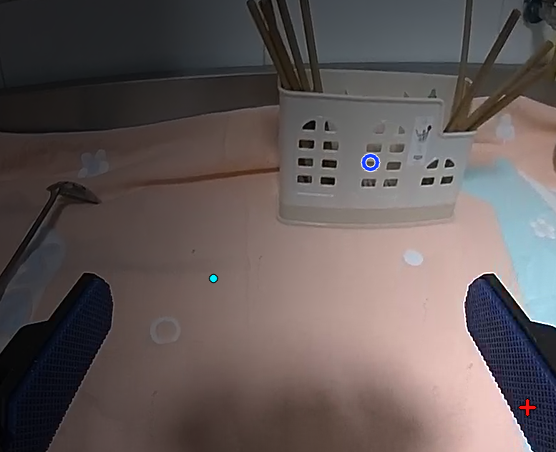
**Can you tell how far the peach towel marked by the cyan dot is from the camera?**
389 millimetres

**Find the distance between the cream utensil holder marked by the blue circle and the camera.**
404 millimetres

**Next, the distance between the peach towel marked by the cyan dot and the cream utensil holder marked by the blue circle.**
179 millimetres

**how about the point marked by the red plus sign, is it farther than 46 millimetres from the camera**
Yes

